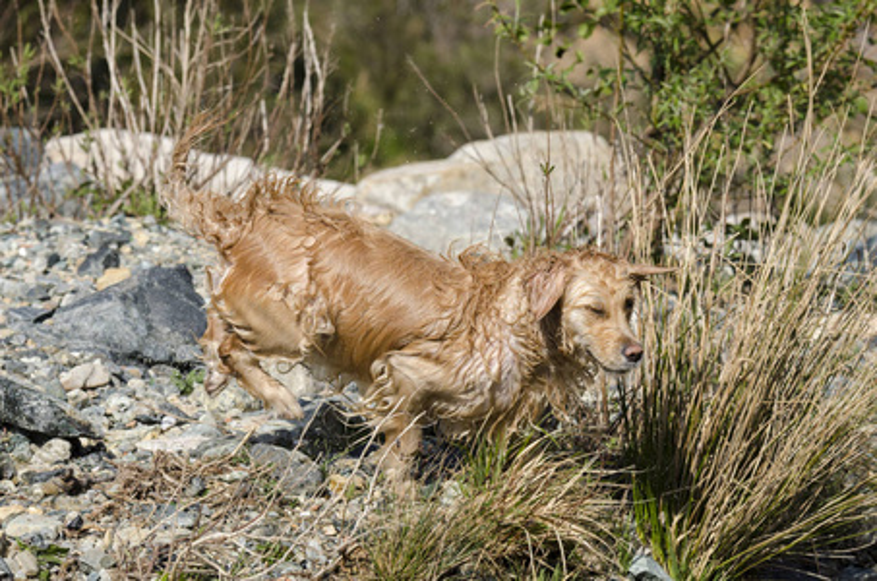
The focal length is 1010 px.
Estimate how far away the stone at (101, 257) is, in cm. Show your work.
Edges: (76, 271), (120, 252)
Physical span ≈ 33.4 cm
Span in pixels = √((120 - 76)² + (271 - 252)²) = 48 px
Distance from the camera = focal length · physical span / span in pixels = 1010 · 33.4 / 48 = 702.8 cm
